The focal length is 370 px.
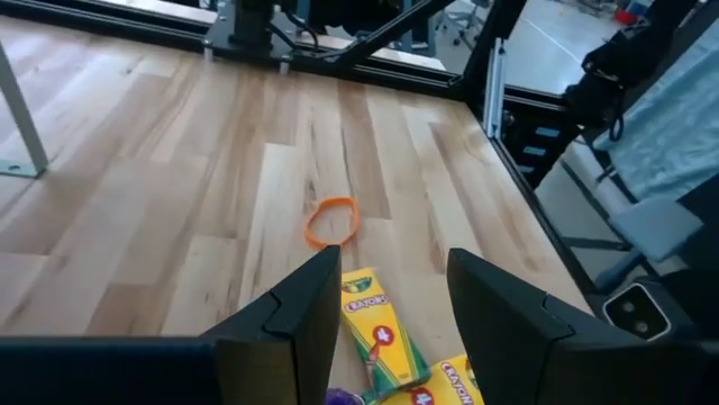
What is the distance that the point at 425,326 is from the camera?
0.285 m

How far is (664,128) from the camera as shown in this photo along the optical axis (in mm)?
2184

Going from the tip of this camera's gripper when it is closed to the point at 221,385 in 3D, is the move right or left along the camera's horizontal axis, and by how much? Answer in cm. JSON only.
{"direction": "left", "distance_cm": 2.4}

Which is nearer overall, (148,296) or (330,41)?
(148,296)

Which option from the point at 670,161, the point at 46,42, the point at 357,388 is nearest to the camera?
the point at 357,388

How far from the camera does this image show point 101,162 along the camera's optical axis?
0.331 m

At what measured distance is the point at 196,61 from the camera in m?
0.514

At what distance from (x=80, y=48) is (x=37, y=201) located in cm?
29.2

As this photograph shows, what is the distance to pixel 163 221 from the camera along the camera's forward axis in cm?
30.0

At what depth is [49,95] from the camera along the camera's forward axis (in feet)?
1.260

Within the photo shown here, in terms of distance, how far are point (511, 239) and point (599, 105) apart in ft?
1.419

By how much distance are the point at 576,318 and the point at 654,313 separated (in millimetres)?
304

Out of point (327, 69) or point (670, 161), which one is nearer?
point (327, 69)

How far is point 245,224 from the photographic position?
1.044ft

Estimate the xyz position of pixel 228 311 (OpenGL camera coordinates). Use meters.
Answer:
(-0.094, -0.075, -0.256)

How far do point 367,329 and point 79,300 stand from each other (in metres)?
0.192

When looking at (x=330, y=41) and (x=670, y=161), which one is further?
(x=670, y=161)

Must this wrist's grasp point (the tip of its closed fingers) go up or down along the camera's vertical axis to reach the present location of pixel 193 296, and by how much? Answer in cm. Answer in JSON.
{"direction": "down", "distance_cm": 4.6}

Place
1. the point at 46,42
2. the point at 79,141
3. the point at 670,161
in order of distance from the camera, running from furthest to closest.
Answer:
the point at 670,161
the point at 46,42
the point at 79,141

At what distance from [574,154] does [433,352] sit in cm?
288.2

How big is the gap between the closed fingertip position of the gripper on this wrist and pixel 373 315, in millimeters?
162

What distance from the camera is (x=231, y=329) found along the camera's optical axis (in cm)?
6.2

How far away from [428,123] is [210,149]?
1.023ft

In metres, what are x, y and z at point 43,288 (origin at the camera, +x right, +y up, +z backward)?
(-0.210, -0.055, -0.237)

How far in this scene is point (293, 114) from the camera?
47.1cm

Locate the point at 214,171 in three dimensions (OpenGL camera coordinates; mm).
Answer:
(-146, 33, -357)

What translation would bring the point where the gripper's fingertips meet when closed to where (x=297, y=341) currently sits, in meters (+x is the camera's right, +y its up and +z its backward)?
(-0.021, -0.003, 0.049)
